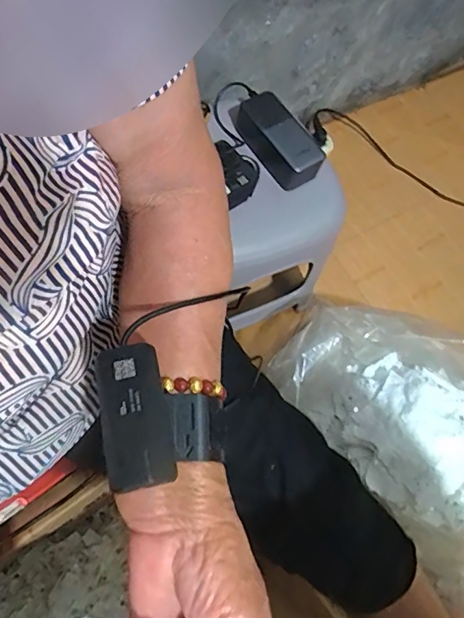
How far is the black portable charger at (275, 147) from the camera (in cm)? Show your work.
Opposite edges: (245, 99), (311, 179)
Physical size ≈ 14.1 cm
Size in the image = √((311 − 245)² + (179 − 99)²) = 104 px
Focal length ≈ 460 px
Depth = focal length × physical size ÷ size in the image = 460 × 14.1 ÷ 104 = 62.4 cm
